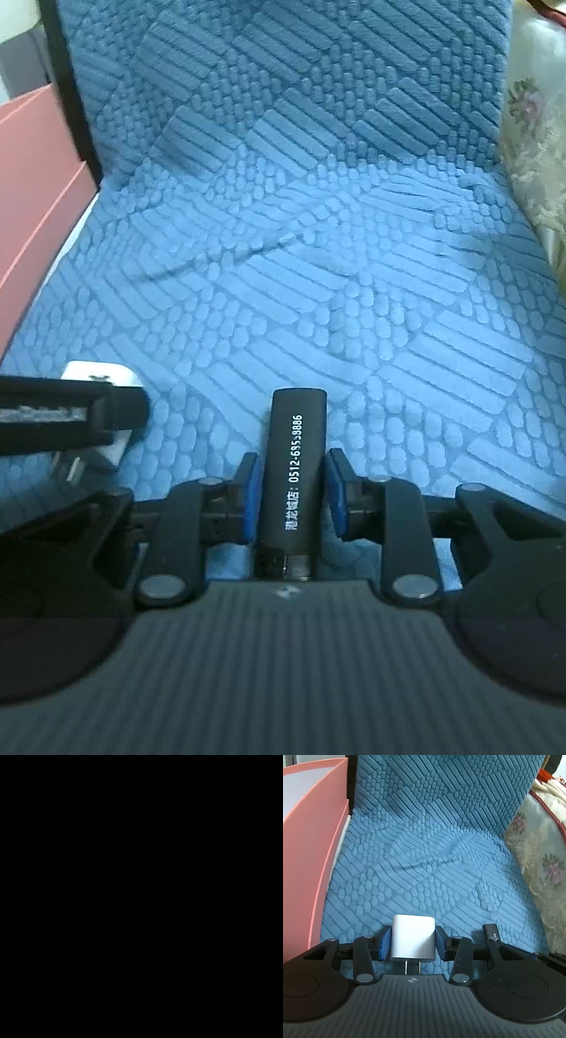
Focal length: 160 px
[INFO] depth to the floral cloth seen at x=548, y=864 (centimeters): 26.0
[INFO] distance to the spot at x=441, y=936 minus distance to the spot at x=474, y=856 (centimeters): -17.4
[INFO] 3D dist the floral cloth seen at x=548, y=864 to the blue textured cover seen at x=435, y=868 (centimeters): 24.1
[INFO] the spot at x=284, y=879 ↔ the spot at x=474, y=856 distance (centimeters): 30.0
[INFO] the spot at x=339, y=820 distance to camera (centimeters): 20.5
